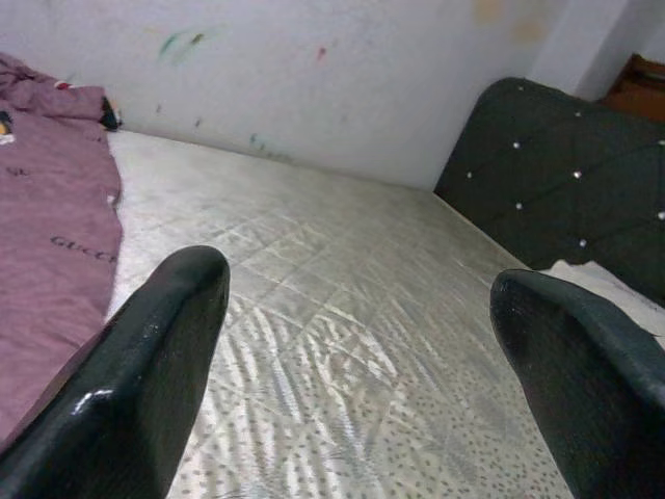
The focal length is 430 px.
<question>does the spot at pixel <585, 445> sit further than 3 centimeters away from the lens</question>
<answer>yes</answer>
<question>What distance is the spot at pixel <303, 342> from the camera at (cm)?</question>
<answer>74.5 centimeters</answer>
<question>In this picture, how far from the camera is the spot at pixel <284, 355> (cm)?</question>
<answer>70.3 centimeters</answer>
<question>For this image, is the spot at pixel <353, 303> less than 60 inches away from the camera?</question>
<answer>yes</answer>
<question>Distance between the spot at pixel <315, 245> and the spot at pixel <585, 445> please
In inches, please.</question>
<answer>39.8 inches</answer>
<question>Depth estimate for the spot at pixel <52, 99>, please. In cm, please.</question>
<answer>109.4 centimeters</answer>
